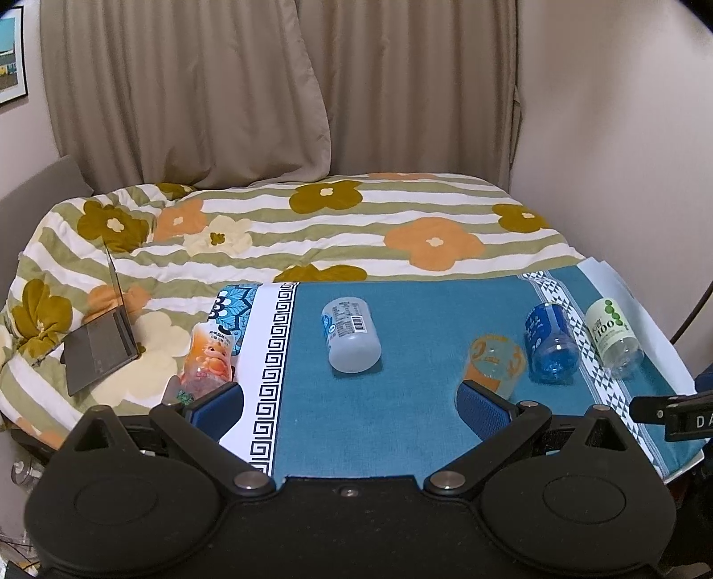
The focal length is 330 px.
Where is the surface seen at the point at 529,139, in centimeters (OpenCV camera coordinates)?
(79.9, -75.3, 118.4)

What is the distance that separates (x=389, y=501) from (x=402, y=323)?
1.317 ft

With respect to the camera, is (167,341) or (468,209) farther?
(468,209)

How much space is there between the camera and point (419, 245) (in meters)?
0.934

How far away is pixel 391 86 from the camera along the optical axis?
1206mm

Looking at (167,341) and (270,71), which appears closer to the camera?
(167,341)

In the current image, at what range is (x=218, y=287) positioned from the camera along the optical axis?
83.1 cm

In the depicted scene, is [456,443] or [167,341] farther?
[167,341]

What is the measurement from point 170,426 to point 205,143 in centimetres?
159.0

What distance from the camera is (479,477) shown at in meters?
0.061

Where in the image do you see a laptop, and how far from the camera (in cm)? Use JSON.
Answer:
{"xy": [100, 342], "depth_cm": 67.2}

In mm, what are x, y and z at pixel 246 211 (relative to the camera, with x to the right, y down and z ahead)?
(-376, -353, 1132)

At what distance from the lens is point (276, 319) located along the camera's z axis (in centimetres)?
46.4

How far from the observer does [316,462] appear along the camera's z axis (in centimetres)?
30.8

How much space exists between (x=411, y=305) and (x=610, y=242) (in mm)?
895

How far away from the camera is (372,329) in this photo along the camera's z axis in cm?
37.2

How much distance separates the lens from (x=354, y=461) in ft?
1.012

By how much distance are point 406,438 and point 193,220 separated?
3.670 ft

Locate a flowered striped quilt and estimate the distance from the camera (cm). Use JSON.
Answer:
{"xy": [312, 231], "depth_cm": 101.2}
